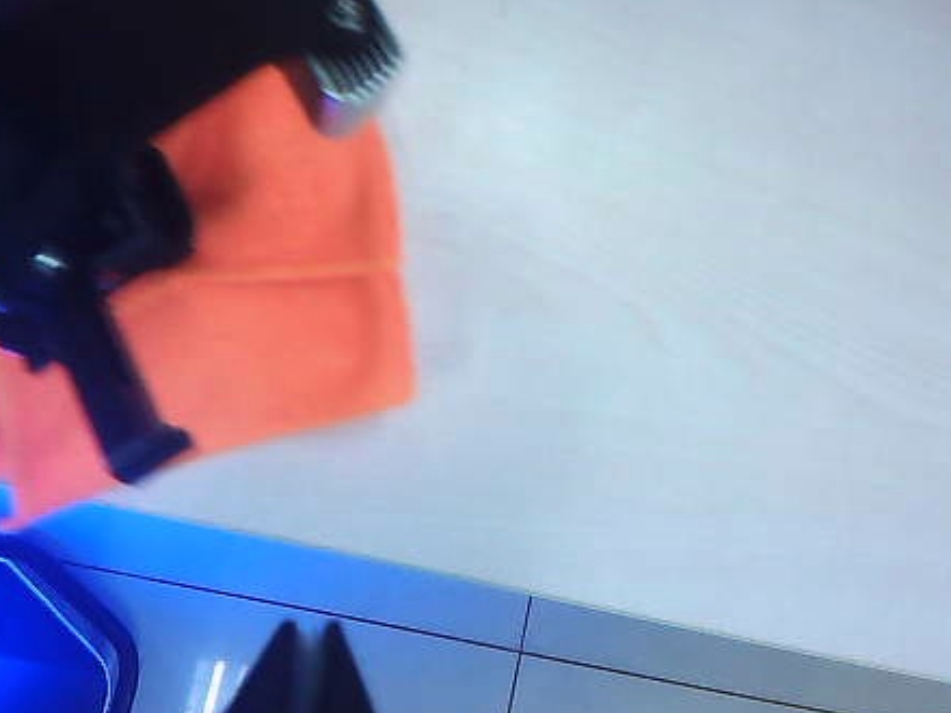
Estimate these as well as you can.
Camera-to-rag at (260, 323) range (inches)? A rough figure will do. 13 in
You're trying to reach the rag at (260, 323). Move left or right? left
